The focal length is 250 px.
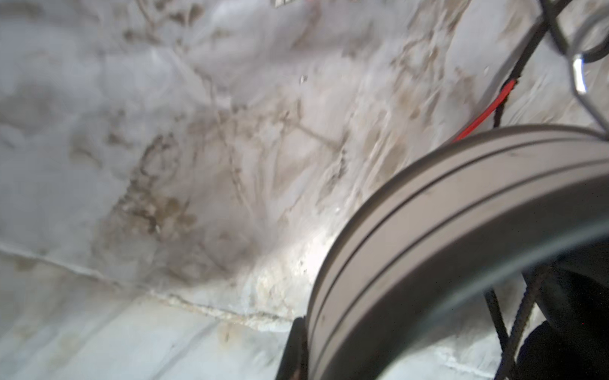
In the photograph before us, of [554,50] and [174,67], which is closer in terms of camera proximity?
[174,67]

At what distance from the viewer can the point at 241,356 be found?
13.9 centimetres

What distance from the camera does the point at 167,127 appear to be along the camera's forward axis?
0.369 feet

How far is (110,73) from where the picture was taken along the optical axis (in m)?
0.106

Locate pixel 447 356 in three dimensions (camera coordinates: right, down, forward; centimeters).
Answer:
(9.9, 10.7, 16.7)

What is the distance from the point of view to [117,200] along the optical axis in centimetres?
11.4

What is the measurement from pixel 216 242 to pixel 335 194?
0.062 m

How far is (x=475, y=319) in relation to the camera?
0.165 m

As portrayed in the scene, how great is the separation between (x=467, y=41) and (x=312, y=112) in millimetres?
92

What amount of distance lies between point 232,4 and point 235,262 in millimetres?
109

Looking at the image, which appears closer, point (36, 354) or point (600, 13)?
point (36, 354)

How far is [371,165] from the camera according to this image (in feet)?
0.433

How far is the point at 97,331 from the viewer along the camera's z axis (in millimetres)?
123

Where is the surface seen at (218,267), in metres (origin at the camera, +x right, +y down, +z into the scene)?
(-0.042, 0.036, 0.128)

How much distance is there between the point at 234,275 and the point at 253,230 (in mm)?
24

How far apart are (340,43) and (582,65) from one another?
156 mm

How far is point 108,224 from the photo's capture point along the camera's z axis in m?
0.116

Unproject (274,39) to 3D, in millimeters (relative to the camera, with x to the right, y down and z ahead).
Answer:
(-13, -62, 113)

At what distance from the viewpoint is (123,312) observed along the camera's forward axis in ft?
0.406

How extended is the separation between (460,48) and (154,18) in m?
0.144
